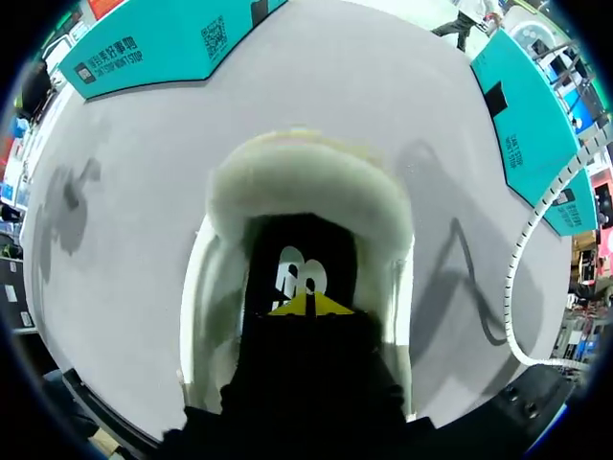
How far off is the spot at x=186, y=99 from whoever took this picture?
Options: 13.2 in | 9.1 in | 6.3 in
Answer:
6.3 in
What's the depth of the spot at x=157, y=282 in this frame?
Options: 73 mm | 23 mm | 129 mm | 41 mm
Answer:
129 mm
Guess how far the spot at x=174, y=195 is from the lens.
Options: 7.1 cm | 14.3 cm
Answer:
14.3 cm
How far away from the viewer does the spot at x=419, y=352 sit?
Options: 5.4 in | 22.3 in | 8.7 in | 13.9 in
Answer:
5.4 in
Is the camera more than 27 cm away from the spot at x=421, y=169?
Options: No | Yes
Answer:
No
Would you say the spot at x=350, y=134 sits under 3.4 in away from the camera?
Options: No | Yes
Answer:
No
